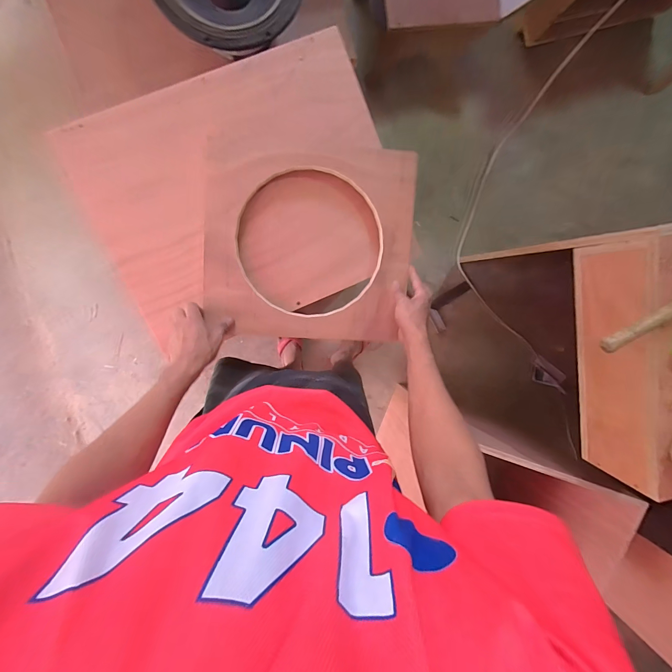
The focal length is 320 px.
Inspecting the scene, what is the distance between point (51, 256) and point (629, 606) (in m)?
2.846

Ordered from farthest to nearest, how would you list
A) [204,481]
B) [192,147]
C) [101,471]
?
[192,147] → [101,471] → [204,481]

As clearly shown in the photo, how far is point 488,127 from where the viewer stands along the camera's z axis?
1.299m

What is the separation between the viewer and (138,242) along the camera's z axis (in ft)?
2.016

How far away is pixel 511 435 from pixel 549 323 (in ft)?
2.051

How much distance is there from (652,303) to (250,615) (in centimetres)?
89.1

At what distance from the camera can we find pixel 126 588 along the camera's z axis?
0.545ft

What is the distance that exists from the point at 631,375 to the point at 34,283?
6.653 ft

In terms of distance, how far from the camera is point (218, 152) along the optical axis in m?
0.578

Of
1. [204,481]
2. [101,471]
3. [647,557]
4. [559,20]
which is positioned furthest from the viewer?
[647,557]

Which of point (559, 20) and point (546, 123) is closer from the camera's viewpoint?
point (559, 20)

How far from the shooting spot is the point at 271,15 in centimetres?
63.9

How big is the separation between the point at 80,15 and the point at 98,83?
0.114 m

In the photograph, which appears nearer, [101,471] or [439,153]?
[101,471]

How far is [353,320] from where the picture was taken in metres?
0.654

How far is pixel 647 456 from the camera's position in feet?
2.444

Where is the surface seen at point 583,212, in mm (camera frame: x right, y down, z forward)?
(1085, -541, 1416)

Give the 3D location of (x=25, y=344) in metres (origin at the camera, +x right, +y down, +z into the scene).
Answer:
(-1.305, 0.036, 1.359)

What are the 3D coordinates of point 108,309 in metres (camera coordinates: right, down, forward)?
(-0.922, -0.110, 1.312)

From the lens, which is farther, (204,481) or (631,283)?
(631,283)

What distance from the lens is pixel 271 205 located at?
0.615 metres

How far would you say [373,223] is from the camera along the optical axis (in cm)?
64.5

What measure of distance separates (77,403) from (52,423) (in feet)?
0.442
